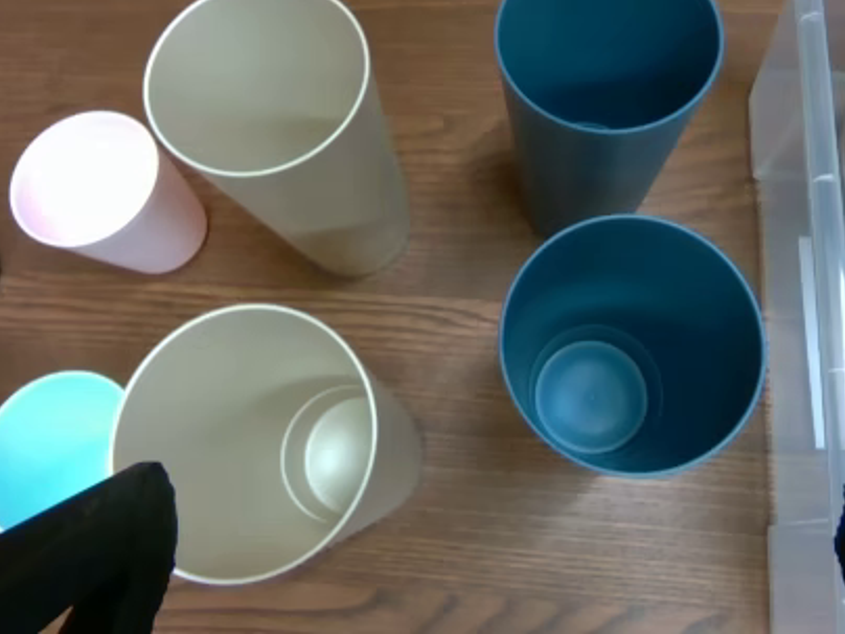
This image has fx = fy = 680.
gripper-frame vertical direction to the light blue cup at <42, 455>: down
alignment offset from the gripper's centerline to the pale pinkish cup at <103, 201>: left by 8.7 inches and down by 2.4 inches
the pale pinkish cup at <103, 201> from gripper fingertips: 14.0 inches
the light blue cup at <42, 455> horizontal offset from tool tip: left by 9.3 inches
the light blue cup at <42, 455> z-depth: 13.3 inches
